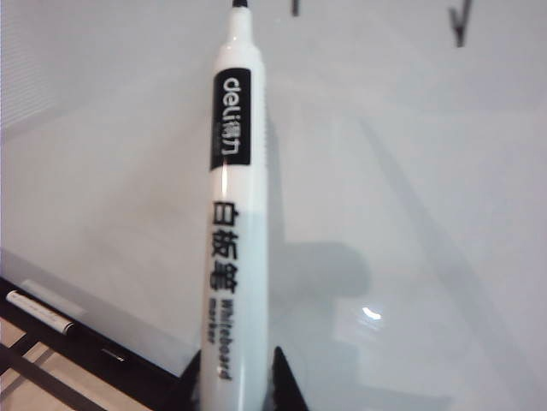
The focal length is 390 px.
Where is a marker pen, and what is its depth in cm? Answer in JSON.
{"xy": [234, 331], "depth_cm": 8.3}
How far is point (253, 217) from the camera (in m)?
0.092
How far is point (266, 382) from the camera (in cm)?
8.4
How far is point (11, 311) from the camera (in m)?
0.483
